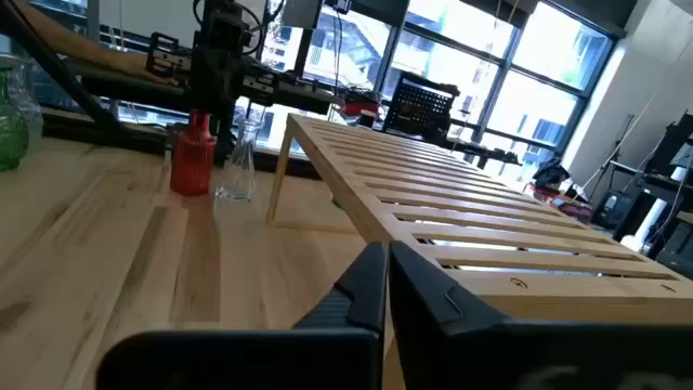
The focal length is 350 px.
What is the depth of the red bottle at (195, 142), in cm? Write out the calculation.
Physical size ≈ 13.0 cm
Endpoints: (187, 195), (200, 112)
Size in the image = √((200 - 187)² + (195 - 112)²) = 84 px
Distance from the camera = focal length · physical size / size in the image = 350 · 13.0 / 84 = 54.2 cm
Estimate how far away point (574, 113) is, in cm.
486.0
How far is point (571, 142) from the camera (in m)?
4.912
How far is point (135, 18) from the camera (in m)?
2.751
